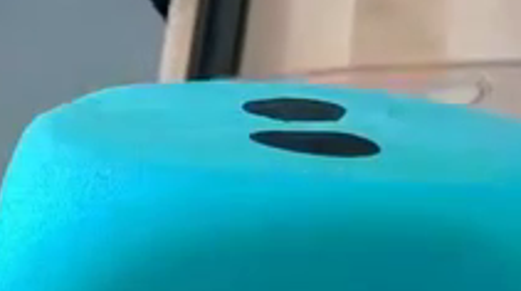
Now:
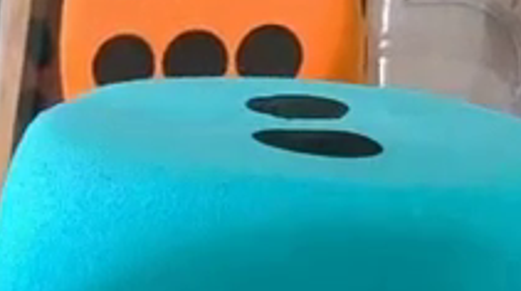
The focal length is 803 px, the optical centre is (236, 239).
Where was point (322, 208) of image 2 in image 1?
moved
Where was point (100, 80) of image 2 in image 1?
hidden
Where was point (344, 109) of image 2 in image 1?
on the gripper
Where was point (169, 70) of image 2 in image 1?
hidden
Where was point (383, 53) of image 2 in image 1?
hidden
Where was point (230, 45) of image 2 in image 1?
hidden
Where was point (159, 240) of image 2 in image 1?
moved
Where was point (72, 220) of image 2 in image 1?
moved
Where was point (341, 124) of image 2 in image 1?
on the gripper
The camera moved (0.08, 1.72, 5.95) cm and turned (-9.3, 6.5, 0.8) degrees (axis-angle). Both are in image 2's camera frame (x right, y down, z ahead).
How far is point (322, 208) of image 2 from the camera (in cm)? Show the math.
In image 1: it moved, so can't triangulate
Depth ≈ 8.0 cm
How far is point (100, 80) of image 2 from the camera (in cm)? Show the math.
In image 1: hidden, so can't triangulate
Depth ≈ 20.7 cm
